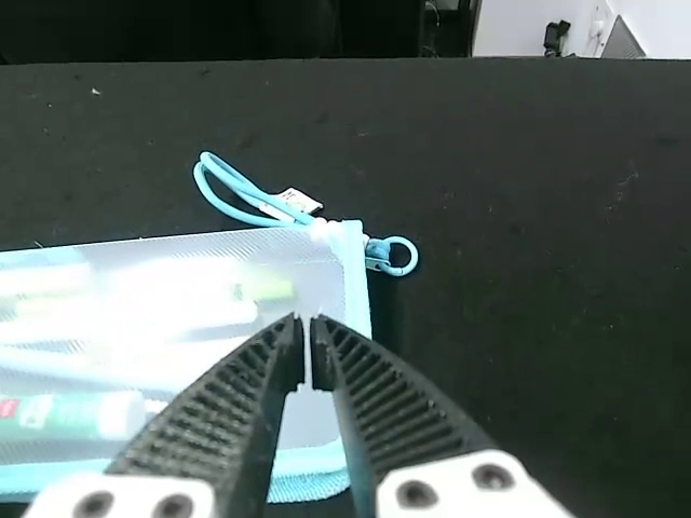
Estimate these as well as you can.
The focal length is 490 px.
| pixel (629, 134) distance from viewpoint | 32.7 cm |
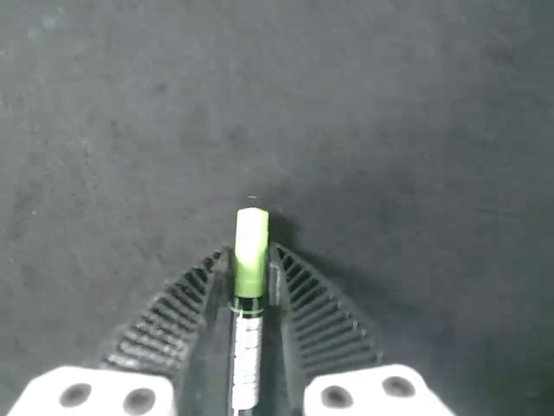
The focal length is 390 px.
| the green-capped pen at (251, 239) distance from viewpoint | 12.6 cm |
